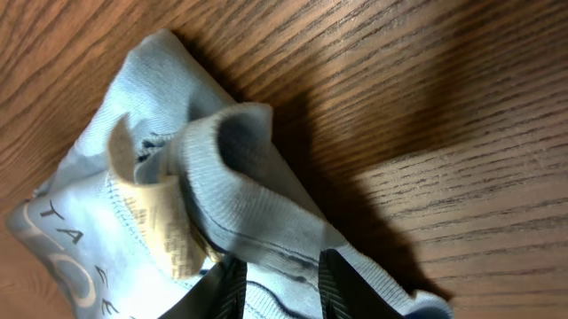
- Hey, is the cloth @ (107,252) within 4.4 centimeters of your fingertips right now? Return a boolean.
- False
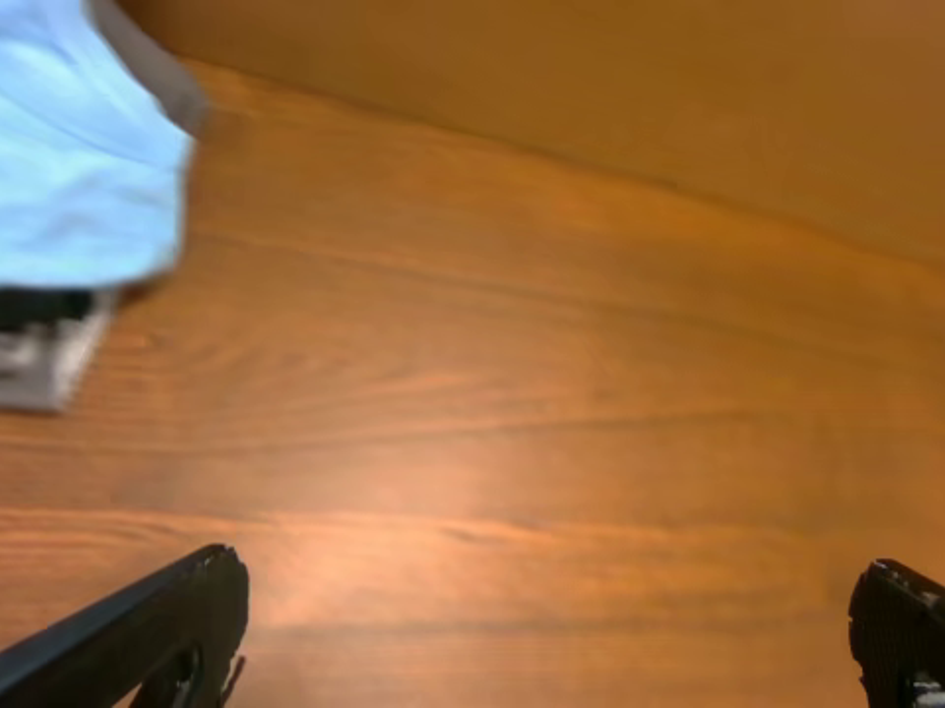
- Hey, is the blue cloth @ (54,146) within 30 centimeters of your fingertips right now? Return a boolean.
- False
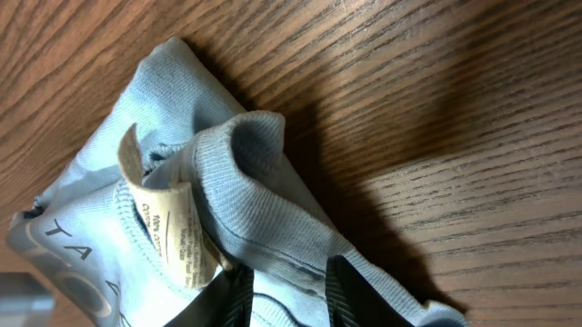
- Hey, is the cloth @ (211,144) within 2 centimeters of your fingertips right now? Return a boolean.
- False
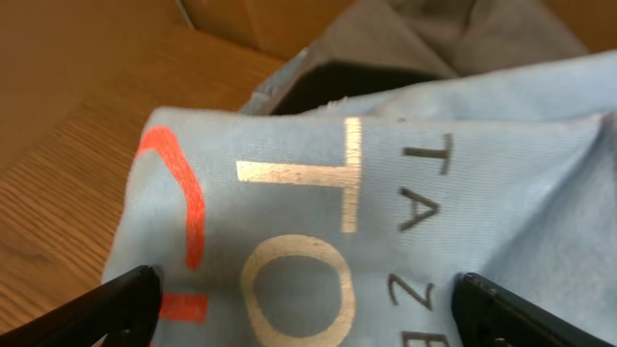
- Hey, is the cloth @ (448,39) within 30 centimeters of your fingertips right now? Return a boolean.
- True
